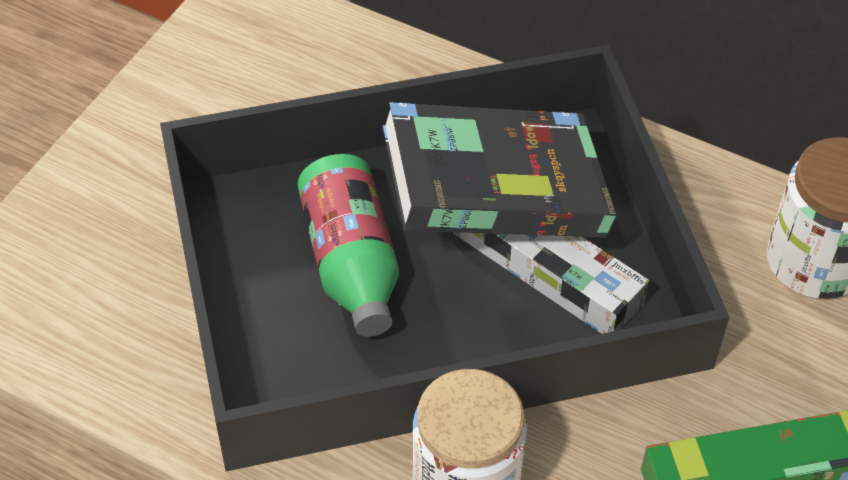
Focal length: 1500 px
Give me the depth of the spot at pixel [663, 119]. [metres]
~1.7 m
distance camera the book at pixel [496, 171]
[metres]
~1.2 m
ok so the jar at pixel [469, 429] and the spot at pixel [210, 182], which one is further away from the camera in this shot
the spot at pixel [210, 182]
dist the jar at pixel [469, 429] to the bottle at pixel [350, 239], in metres?
~0.2 m
Is the spot at pixel [773, 456] nearer than 2 m to the camera or not?
yes
So how far is the spot at pixel [210, 182] from the book at pixel [496, 171], in metres?
~0.3 m
ok so the spot at pixel [199, 163] and the spot at pixel [374, 407], which one is further away from the camera in this shot
the spot at pixel [199, 163]
